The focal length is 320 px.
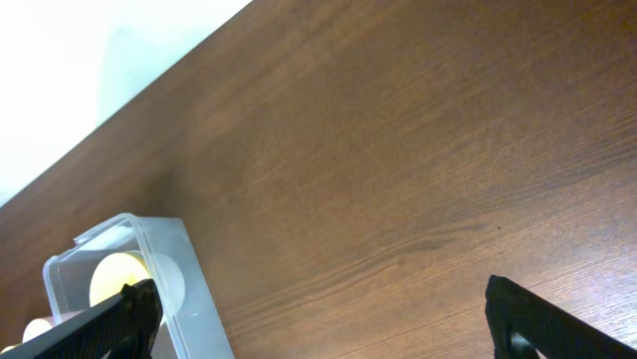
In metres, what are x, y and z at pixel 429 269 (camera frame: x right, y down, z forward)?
(0.130, 0.105, 0.368)

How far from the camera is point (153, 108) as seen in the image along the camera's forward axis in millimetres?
526

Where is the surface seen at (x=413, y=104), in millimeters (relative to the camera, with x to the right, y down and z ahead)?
(117, -88, 386)

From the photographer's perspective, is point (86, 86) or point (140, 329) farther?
point (86, 86)

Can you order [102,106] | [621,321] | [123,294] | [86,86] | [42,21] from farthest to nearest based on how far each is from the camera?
[102,106], [86,86], [42,21], [621,321], [123,294]

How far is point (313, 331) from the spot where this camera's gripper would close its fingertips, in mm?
355

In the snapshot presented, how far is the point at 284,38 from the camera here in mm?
452

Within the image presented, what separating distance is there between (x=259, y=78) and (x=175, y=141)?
0.555 ft

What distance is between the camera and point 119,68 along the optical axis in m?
0.48

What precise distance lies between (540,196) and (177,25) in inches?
19.96

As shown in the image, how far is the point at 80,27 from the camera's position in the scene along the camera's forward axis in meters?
0.40

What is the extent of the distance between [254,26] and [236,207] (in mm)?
265

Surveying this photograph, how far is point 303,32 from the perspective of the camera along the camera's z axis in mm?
442

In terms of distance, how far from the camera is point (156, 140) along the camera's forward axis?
0.52 m

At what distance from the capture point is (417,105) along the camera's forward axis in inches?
15.12

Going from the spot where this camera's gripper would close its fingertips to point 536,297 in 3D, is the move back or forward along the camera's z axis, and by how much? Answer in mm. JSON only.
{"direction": "back", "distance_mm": 20}

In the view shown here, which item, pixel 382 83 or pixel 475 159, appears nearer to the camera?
pixel 475 159

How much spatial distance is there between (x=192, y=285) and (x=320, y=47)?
0.37 m

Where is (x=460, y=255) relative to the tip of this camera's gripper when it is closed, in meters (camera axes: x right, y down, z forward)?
(0.161, 0.051, 0.264)

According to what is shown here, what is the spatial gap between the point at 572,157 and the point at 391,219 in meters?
0.20

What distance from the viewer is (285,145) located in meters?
0.44

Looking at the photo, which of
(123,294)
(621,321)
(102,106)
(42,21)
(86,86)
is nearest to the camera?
(123,294)

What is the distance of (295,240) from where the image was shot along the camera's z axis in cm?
42.7

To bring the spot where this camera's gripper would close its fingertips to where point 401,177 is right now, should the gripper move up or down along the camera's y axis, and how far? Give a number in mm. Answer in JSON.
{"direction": "up", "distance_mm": 36}

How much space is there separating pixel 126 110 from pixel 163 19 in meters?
0.19

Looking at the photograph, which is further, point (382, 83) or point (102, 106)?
point (102, 106)

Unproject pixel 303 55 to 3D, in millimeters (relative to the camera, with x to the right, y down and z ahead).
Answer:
(-17, -167, 440)
